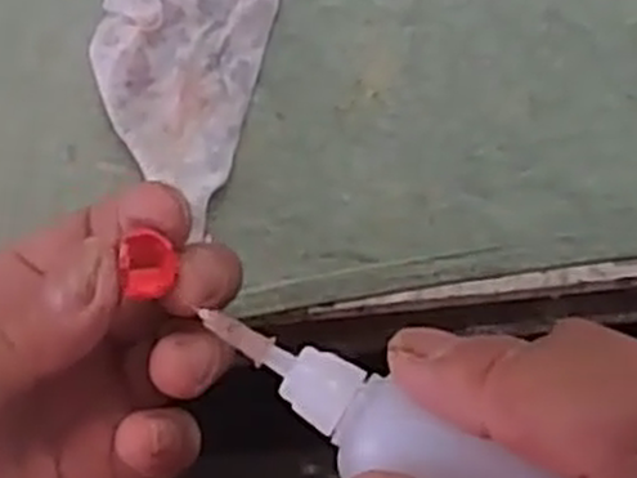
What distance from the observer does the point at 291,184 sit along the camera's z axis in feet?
1.028

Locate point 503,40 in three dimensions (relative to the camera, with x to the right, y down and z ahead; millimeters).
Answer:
(59, -63, 320)

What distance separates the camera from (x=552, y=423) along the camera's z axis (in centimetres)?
18.1

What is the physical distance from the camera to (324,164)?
1.030 feet

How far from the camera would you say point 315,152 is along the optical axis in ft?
1.029

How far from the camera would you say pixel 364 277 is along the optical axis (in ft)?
1.038

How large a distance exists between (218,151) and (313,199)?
0.033m

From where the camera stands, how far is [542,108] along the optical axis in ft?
1.057

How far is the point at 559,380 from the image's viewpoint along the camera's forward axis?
18.4cm

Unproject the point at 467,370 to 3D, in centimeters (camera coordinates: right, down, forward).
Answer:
(2.9, 2.5, 19.4)

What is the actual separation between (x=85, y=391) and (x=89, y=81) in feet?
0.306

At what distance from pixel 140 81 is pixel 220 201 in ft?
0.142

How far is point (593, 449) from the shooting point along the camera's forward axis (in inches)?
6.91

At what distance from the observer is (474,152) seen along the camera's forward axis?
0.320 m

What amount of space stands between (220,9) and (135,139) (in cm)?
4.7

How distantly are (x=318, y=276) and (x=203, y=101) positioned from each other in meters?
0.064

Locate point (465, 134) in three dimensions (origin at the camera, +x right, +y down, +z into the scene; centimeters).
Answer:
(4.7, -3.3, 32.0)
